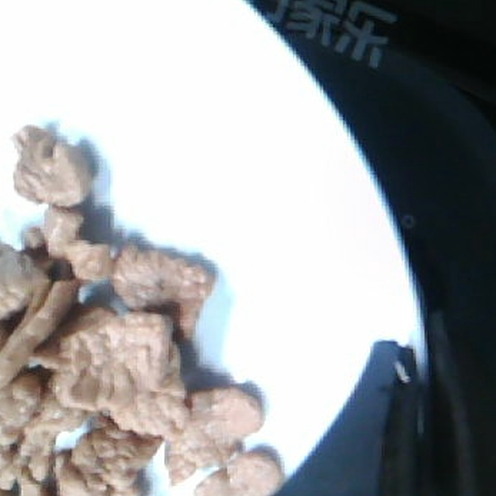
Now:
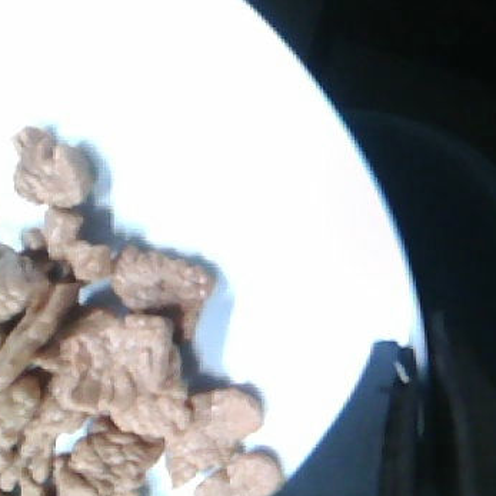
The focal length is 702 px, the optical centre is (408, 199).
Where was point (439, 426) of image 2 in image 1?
on the gripper
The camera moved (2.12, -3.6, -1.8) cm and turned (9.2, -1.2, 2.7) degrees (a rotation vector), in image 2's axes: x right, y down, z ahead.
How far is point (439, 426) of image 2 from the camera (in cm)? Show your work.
Match in image 1: it moves with the camera, so can't triangulate
Depth by eye ≈ 9.1 cm
